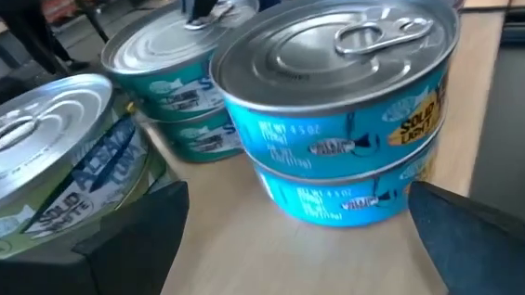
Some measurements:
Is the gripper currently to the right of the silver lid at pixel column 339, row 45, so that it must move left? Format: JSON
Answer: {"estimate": false}
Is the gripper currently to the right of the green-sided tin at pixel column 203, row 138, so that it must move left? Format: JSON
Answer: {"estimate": true}
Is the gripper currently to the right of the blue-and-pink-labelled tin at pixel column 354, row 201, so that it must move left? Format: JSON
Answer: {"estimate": false}
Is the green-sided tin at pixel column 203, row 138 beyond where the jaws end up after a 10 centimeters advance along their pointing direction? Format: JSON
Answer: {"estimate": false}
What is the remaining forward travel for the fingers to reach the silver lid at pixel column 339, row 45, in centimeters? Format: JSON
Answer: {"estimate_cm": 0.9}
